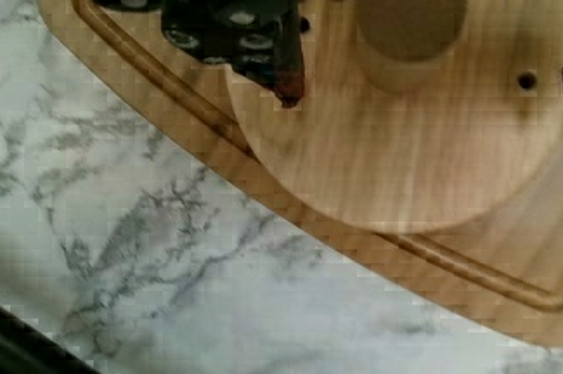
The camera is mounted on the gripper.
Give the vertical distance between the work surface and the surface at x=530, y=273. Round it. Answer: Its height is 0.02 metres.
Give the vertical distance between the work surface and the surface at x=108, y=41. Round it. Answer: It's 0.02 metres up.
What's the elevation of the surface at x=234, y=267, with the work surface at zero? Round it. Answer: Its height is 0.00 metres.
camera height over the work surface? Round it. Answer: The camera is at 0.26 metres.
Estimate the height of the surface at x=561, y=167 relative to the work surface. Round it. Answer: It's 0.02 metres up.
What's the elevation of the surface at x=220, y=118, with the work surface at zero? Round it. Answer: It's 0.02 metres up.
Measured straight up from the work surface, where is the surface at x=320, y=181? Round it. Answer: It's 0.04 metres up.
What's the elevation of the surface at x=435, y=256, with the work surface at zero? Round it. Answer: Its height is 0.02 metres.
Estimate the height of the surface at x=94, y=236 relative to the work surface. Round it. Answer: Its height is 0.00 metres.
